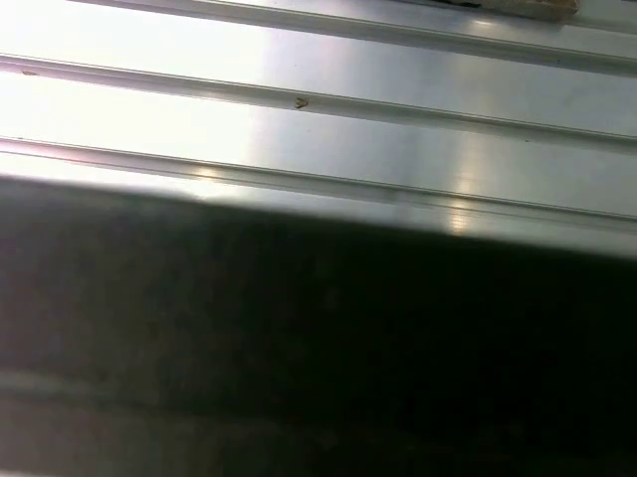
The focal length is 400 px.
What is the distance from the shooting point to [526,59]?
7.73 inches

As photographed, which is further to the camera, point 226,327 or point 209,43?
point 209,43

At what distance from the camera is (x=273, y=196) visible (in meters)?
0.18

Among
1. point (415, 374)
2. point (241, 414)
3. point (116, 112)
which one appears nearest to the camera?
point (415, 374)

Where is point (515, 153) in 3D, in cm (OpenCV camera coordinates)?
(10.0, -4.5, 19.7)

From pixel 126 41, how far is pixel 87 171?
0.222 feet

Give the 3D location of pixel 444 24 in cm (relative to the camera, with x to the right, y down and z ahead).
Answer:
(6.4, -10.9, 19.5)

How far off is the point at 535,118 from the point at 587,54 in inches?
1.69

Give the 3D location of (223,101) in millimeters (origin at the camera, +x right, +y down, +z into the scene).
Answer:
(-46, -70, 194)

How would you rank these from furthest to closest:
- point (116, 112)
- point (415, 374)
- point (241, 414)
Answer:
point (116, 112) > point (241, 414) > point (415, 374)

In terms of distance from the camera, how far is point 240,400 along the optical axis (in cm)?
16.7

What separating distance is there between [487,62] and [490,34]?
1.4cm

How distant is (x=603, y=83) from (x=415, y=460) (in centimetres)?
20.3

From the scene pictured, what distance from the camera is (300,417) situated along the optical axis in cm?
15.9

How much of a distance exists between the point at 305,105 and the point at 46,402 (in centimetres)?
17.7

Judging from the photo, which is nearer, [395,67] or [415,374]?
[415,374]

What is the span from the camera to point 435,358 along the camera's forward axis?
132 millimetres

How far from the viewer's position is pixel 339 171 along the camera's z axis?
0.19 meters

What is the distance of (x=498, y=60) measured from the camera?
196 mm

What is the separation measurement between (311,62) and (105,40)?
10.1 centimetres

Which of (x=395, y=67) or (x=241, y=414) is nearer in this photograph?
(x=241, y=414)

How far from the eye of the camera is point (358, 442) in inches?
6.11

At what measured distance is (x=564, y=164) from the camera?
19.7cm
